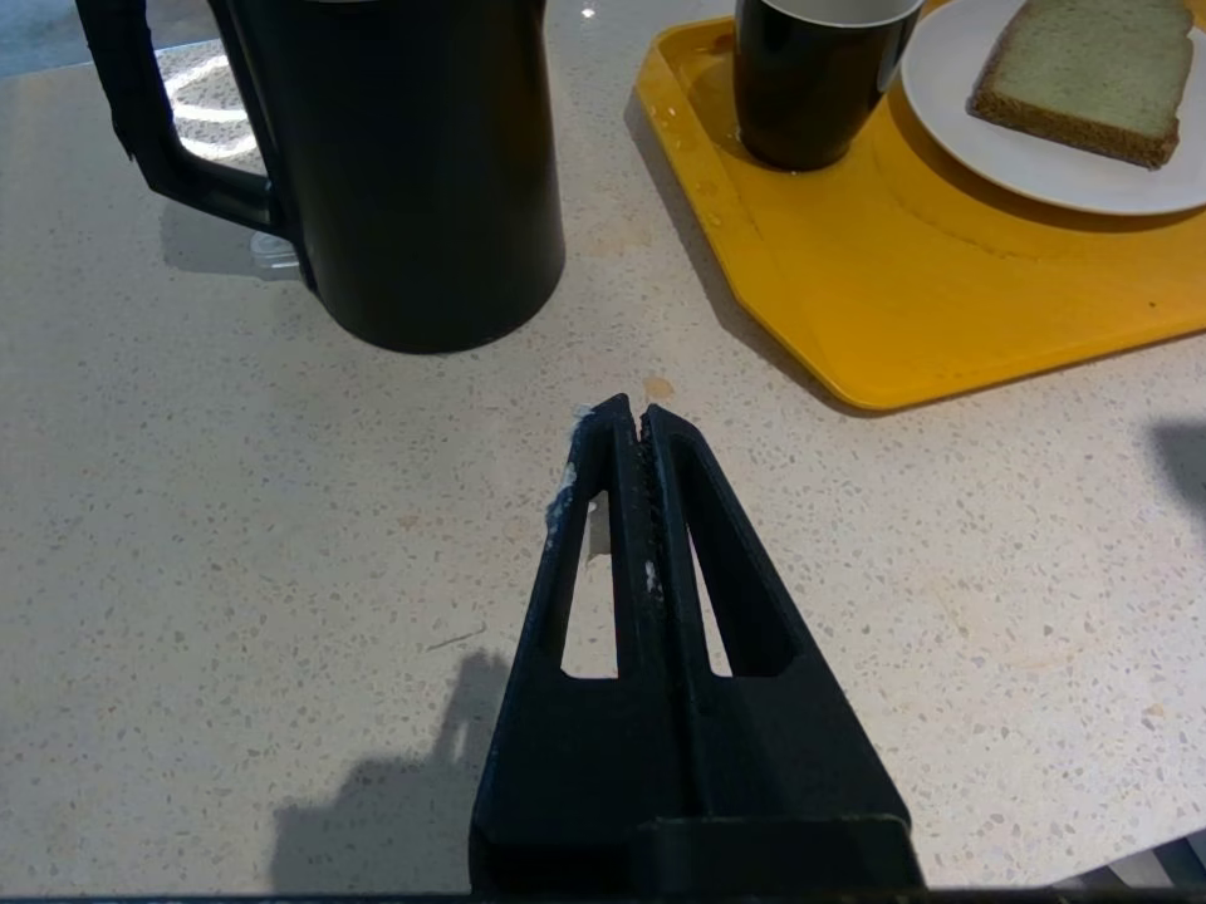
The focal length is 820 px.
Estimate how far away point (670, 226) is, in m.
0.451
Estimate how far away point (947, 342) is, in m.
0.408
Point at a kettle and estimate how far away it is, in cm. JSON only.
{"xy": [410, 165], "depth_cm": 31.5}
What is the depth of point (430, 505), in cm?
36.7
